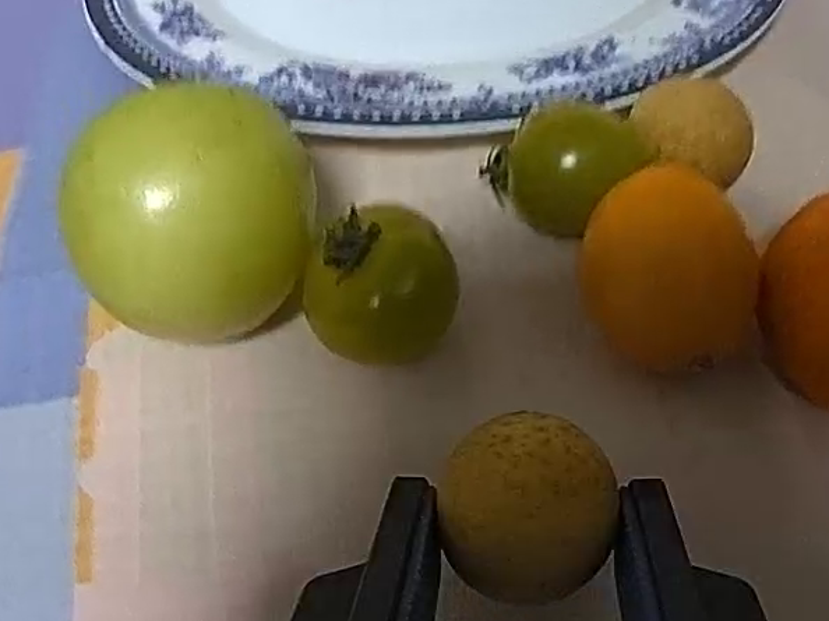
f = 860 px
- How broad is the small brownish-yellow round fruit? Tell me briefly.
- For the small brownish-yellow round fruit, the width is 24 mm.
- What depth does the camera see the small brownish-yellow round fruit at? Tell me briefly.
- The z-distance from the camera to the small brownish-yellow round fruit is 108 mm.
